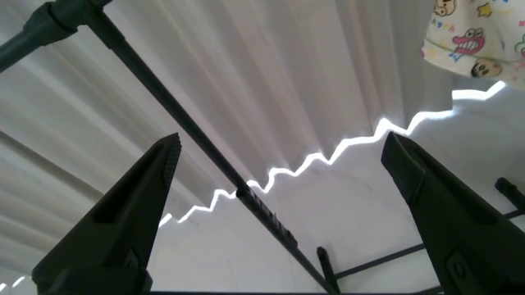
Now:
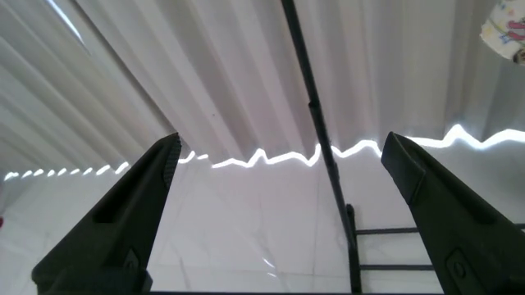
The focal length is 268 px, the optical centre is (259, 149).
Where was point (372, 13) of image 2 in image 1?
[272, 45]
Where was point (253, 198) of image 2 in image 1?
[220, 243]
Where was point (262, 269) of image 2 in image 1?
out of view
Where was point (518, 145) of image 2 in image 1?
[436, 121]
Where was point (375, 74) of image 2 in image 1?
[295, 95]
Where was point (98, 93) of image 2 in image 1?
[19, 188]
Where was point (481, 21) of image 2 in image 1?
[368, 31]
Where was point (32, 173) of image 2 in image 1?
out of view
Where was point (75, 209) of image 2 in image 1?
out of view
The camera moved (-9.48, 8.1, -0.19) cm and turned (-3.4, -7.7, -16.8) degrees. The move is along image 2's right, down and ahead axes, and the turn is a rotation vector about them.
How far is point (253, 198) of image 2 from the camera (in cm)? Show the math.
Same point in image 1: (220, 243)
Lens distortion: small
Corrected for the turn = (220, 243) rotated by (3.4, 7.7, 16.8) degrees = (234, 215)
Shift in x = 234 - 253 = -19 px
Pixels from centre = 234 - 259 = -25 px
Depth = (focal length * move right - pixels from centre * move ahead) / shift = (268 * (-9.48) - (-25) * (-0.19)) / (-19) = (-2540.64 - 4.75) / (-19) = -2545.39 / (-19) = 134.0 cm
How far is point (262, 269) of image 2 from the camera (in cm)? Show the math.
Same point in image 1: out of view, so can't triangulate
Depth by eye: about 111.4 cm
